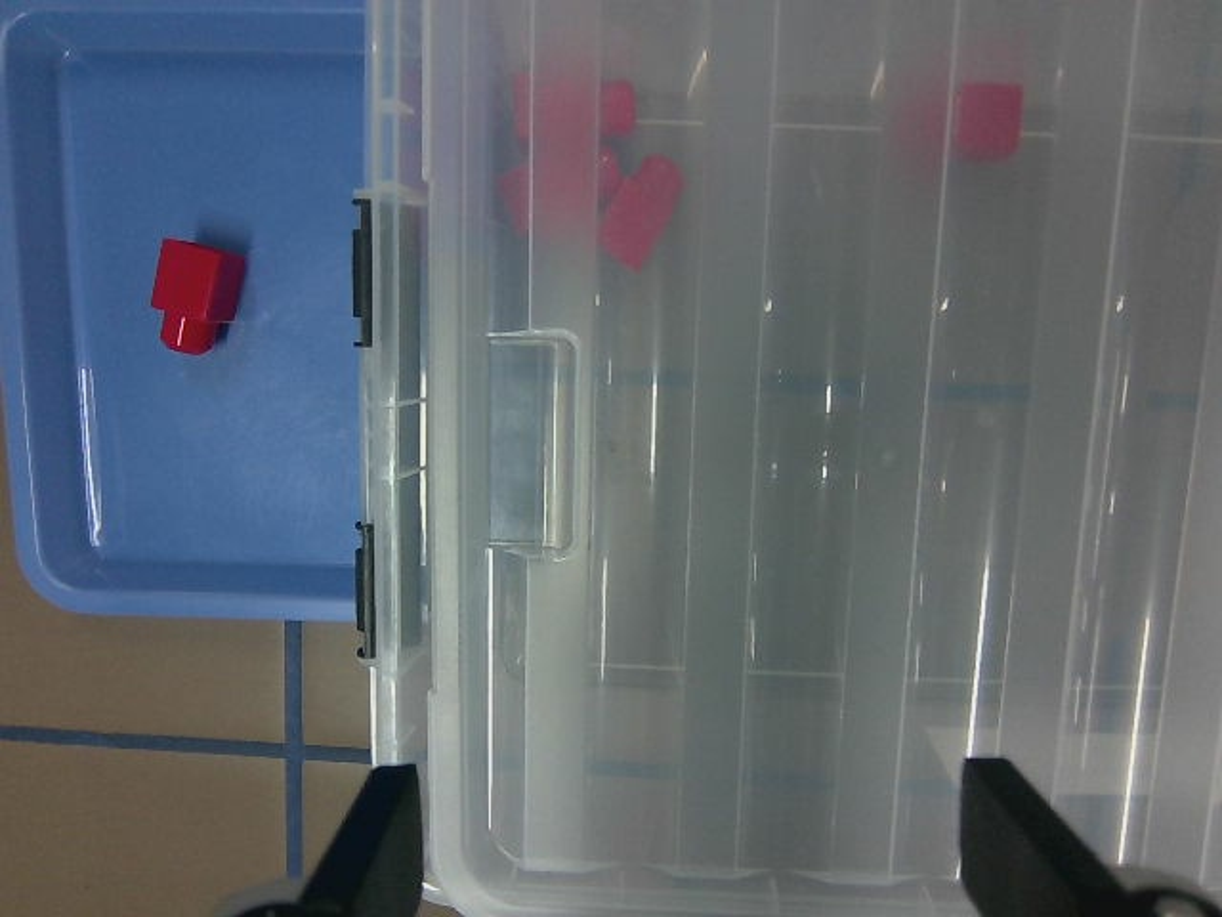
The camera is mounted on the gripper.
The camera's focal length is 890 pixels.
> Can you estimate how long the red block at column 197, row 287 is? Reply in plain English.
Roughly 0.057 m.
